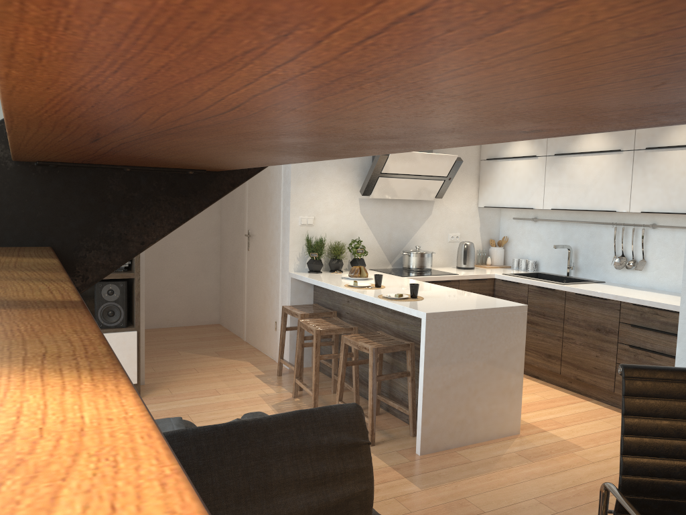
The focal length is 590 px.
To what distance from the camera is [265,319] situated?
564cm

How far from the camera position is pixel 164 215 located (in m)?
0.97

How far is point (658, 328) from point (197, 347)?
4.02 metres

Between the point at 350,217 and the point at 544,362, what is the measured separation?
6.84 feet

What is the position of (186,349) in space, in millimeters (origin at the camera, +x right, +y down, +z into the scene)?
(-1518, 887, 5765)

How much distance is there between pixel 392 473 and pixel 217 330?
3750 millimetres

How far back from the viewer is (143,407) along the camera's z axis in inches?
9.0

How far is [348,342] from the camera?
383 centimetres

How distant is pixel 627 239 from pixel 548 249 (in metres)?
0.85

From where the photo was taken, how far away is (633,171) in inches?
178

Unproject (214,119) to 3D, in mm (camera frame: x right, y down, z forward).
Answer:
(-72, -77, 330)

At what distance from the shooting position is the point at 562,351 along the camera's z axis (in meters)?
4.82

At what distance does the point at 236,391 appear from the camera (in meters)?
4.53

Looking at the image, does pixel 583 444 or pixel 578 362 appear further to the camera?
pixel 578 362

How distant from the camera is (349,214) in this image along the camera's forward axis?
211 inches

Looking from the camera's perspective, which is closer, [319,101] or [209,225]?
[319,101]

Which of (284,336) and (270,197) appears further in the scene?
(270,197)

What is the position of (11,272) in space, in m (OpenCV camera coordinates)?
(-0.33, 0.02, 0.59)

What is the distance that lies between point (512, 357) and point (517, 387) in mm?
216

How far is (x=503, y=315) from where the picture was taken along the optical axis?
12.1 feet

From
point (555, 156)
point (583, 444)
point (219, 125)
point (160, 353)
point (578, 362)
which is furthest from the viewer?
point (160, 353)

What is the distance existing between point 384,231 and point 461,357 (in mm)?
2189

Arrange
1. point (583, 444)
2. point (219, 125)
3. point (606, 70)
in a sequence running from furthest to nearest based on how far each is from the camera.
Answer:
point (583, 444) > point (219, 125) > point (606, 70)
